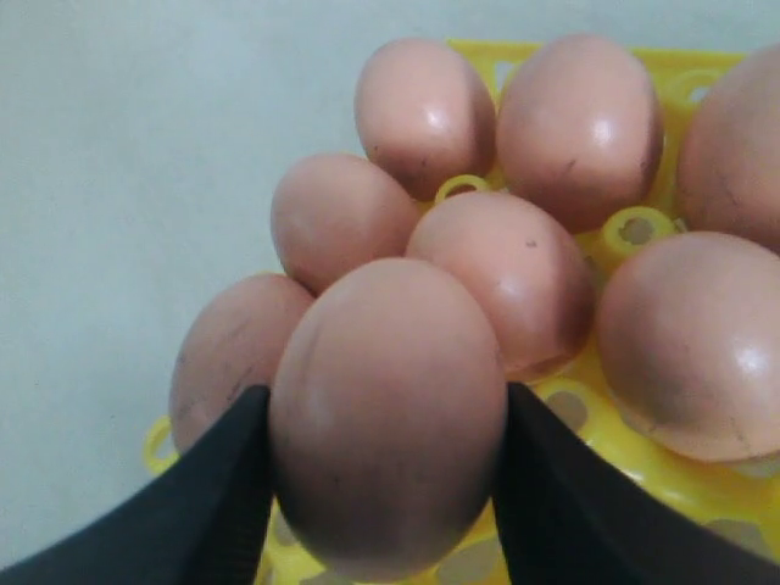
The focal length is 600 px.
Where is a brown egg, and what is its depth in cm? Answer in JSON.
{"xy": [388, 421], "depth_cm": 9.2}
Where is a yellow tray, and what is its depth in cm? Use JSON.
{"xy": [634, 227], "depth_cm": 14.7}
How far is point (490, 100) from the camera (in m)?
0.18
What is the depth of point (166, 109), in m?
0.35
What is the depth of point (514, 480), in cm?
10.4
